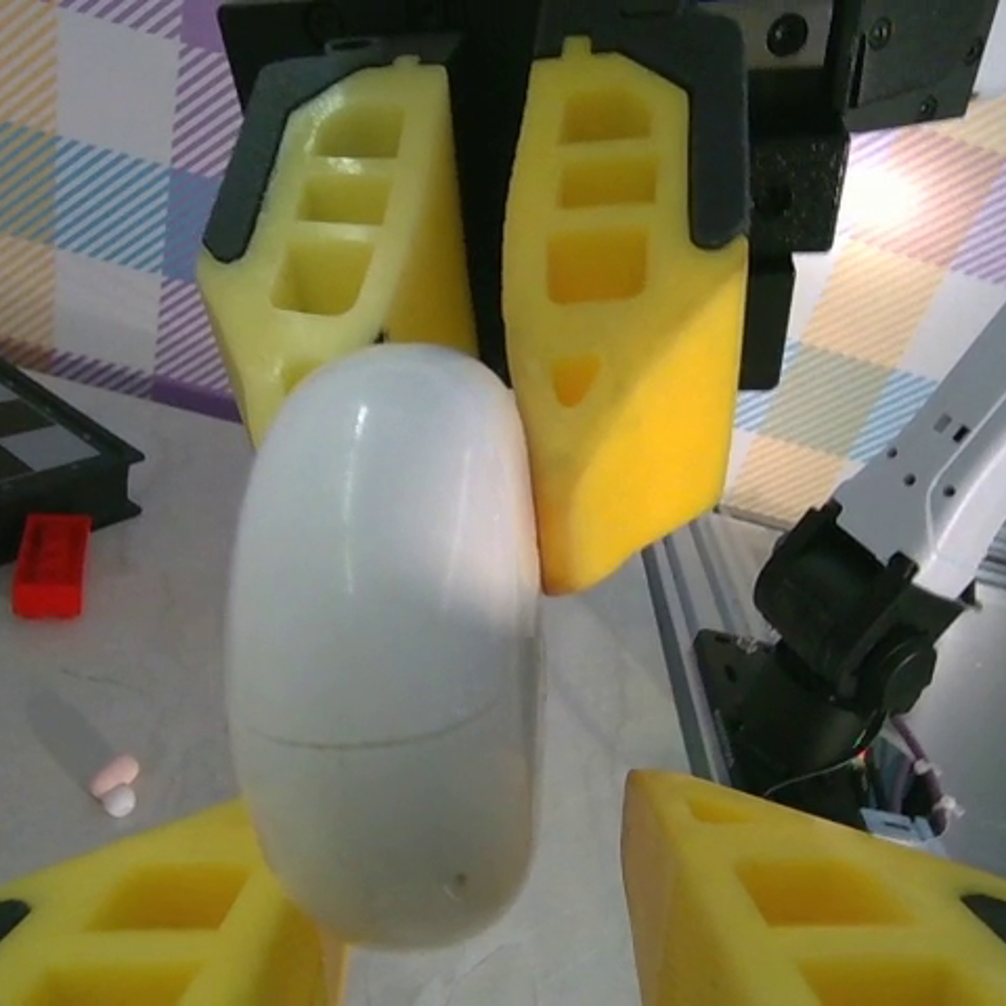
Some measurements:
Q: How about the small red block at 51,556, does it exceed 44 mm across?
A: no
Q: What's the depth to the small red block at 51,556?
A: It's about 43.3 cm away.
